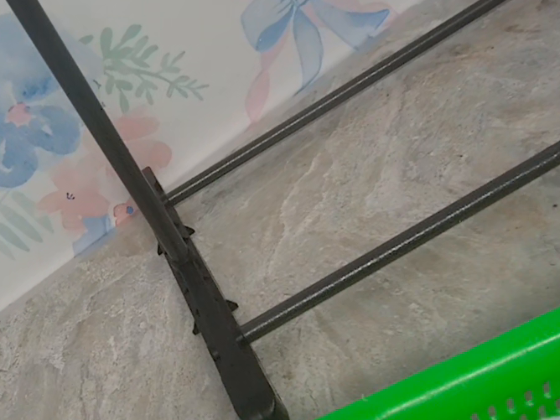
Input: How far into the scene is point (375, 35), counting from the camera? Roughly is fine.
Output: Approximately 642 millimeters.
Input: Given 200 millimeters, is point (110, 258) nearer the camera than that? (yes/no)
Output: no
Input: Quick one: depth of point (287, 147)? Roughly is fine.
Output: Estimated at 547 millimeters.
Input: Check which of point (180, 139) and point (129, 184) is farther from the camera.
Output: Farther: point (180, 139)
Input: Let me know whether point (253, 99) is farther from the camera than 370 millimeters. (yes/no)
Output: yes
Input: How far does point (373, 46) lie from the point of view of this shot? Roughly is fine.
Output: Close to 618 millimeters.
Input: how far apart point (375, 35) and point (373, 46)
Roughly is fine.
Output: I get 29 millimeters.
